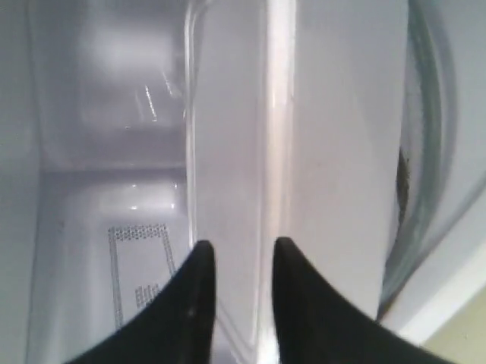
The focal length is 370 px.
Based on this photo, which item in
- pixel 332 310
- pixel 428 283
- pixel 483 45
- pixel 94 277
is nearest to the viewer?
pixel 332 310

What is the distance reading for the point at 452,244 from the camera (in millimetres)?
158

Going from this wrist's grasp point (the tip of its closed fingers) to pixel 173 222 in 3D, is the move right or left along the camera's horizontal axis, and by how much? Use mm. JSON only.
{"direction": "left", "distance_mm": 69}

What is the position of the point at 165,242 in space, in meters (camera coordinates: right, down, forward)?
(-0.074, 0.074, 0.362)

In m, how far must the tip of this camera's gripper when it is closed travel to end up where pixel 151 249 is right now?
0.253

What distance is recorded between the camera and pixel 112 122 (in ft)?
1.192

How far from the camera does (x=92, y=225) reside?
0.361 metres

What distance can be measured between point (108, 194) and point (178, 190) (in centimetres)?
7.0

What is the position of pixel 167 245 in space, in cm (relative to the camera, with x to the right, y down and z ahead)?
(-7.1, 7.6, 36.0)

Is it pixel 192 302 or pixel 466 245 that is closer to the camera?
pixel 192 302

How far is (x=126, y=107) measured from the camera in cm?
36.1

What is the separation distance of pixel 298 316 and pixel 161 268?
285mm

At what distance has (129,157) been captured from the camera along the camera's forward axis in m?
0.383

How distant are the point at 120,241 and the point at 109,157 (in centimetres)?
8.6

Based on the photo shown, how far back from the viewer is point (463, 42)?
5.75 inches

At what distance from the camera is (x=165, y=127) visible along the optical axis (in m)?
0.379

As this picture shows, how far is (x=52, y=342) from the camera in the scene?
0.903 ft

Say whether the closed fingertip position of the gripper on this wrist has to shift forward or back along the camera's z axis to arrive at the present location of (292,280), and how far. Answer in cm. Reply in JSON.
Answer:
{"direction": "back", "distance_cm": 3.0}

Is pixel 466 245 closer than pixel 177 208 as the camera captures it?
Yes

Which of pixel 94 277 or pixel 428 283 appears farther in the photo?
pixel 94 277

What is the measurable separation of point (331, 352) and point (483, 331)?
0.176 metres

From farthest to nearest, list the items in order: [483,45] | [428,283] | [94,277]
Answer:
1. [94,277]
2. [428,283]
3. [483,45]

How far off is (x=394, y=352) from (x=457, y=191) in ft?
0.373

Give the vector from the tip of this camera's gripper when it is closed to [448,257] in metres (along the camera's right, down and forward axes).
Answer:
(0.088, 0.006, 0.039)

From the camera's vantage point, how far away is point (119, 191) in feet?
1.255

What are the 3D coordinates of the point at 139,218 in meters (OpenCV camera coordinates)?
(-0.103, 0.053, 0.378)

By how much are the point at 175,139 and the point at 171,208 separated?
2.86 inches
